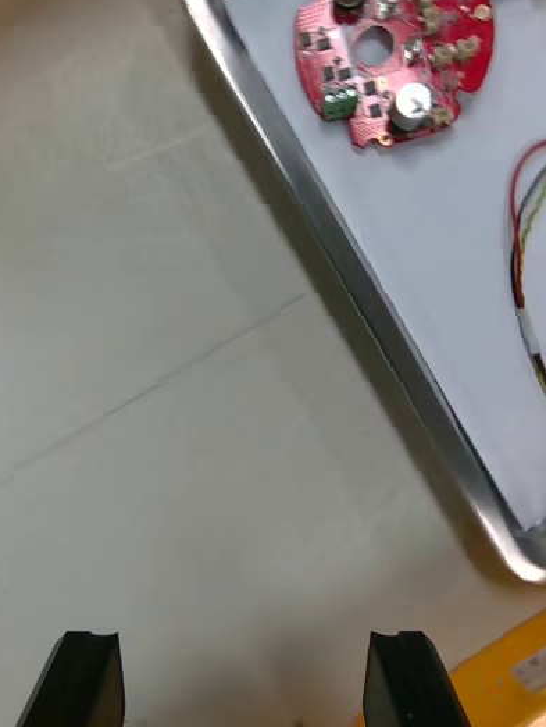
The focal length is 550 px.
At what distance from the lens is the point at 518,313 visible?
28.3 cm

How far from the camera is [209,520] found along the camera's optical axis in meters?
0.265

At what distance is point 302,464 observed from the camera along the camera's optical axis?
270 millimetres

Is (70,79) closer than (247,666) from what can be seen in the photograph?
Yes

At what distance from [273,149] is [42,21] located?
0.387ft

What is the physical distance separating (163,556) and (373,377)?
0.444 ft

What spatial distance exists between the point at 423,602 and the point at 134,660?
0.493 feet

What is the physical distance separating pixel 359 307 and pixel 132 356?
0.110 m

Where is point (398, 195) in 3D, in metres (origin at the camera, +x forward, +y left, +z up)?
(0.272, -0.061, 0.082)

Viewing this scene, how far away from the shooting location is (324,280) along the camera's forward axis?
0.881ft

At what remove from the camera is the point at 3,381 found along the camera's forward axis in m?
0.248

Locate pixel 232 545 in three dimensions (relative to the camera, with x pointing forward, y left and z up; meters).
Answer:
(0.267, 0.020, -0.090)

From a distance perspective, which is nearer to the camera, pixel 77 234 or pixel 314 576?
pixel 77 234

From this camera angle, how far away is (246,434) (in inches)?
10.45

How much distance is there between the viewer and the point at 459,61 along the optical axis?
0.268m

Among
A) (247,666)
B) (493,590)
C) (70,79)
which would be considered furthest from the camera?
(493,590)

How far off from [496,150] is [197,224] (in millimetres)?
152

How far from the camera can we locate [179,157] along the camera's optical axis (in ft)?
0.843

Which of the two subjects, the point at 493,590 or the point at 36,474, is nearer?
the point at 36,474

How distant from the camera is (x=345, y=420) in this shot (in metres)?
0.274

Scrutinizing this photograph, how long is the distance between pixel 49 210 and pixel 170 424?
113 mm

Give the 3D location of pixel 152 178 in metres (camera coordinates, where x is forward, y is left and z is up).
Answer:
(0.255, 0.056, 0.086)

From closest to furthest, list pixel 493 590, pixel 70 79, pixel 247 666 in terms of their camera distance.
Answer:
pixel 70 79 → pixel 247 666 → pixel 493 590
